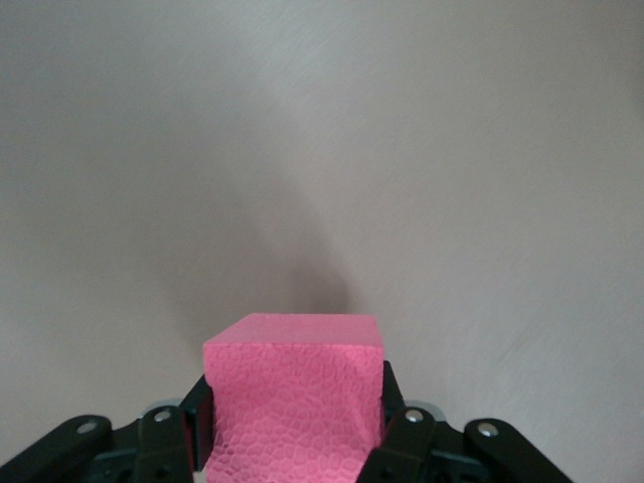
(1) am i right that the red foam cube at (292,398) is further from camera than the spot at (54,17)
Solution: Nope.
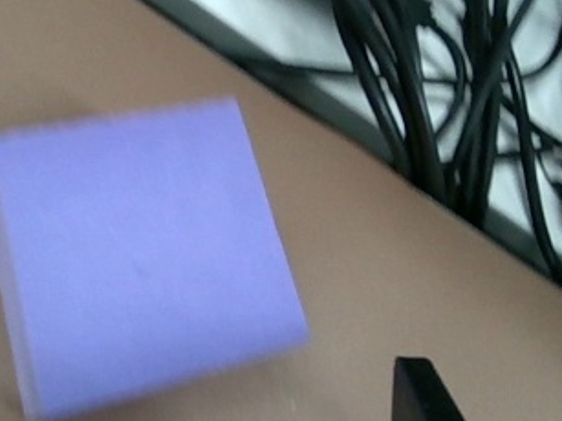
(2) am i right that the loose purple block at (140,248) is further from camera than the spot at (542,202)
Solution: Nope.
